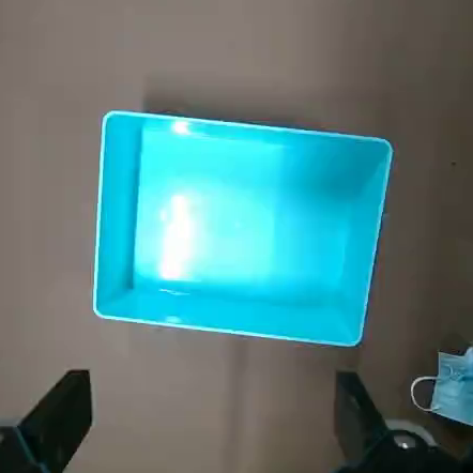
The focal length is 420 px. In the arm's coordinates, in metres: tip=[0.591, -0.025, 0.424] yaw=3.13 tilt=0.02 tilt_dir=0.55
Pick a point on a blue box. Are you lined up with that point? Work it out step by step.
Blue box: at (239, 227)
Where the gripper would land: (241, 238)
Gap right in the picture: about -0.003 m
Gap up in the picture: about 0.015 m
Picture right, in the arm's axes = (cos(yaw), sin(yaw)) = (cos(3.13), sin(3.13)) = (-1.000, 0.012)
Picture up, in the arm's axes = (-sin(yaw), cos(yaw)) = (-0.012, -1.000)
Move = gap right * picture right + gap up * picture up = -0.003 * (-1.000, 0.012) + 0.015 * (-0.012, -1.000) = (0.003, -0.015) m
Target = tip + move = (0.591, -0.025) + (0.003, -0.015) = (0.594, -0.040) m
Distance to move = sqrt(0.003^2 + (-0.015)^2) = 0.015 m
Lined up (within 0.02 m)? 0.015 < 0.02, so yes
